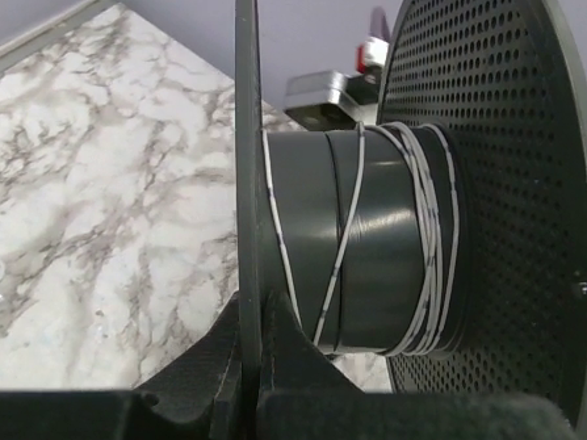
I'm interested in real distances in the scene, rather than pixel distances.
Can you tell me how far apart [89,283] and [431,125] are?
0.462 metres

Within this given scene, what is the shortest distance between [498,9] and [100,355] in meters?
0.481

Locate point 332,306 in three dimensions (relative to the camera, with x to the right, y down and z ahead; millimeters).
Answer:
(12, 26, 156)

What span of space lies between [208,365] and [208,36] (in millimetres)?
846

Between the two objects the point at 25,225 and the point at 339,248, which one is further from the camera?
the point at 25,225

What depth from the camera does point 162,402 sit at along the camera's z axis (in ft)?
0.231

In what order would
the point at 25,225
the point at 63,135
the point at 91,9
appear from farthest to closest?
the point at 91,9 → the point at 63,135 → the point at 25,225

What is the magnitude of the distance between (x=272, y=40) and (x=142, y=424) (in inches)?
33.07

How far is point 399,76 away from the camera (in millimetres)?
226

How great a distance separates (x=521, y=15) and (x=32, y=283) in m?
0.517

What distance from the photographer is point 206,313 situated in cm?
58.8

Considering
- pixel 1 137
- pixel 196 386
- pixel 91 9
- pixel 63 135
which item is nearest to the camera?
pixel 196 386

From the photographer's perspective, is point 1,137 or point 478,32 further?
point 1,137

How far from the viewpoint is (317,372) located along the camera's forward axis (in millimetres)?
86

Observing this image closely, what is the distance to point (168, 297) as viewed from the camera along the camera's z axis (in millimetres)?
577

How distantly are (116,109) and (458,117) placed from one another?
617 millimetres

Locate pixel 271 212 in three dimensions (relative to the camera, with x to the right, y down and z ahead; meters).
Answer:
(-0.007, -0.002, 0.151)

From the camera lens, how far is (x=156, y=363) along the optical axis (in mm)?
529

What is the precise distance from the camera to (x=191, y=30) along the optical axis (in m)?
0.859

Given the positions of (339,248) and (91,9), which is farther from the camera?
(91,9)

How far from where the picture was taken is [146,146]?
2.252 ft

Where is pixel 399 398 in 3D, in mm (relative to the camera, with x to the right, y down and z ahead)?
(7, 11, 32)

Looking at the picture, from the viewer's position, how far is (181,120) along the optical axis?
74.3 cm
